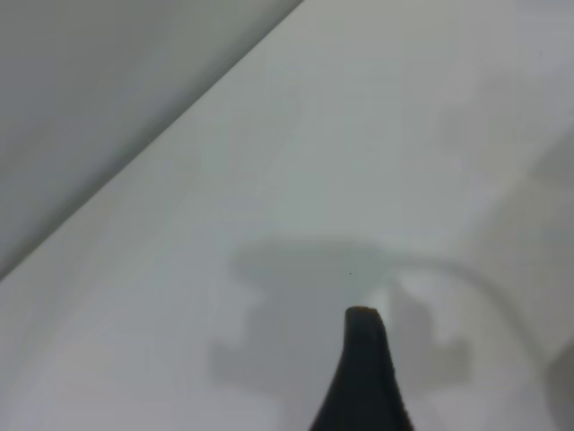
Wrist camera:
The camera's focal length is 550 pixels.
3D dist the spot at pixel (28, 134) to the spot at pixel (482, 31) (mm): 317
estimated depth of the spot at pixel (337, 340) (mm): 368
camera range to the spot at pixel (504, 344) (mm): 357
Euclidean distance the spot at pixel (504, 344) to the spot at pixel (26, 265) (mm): 339
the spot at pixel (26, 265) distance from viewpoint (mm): 407
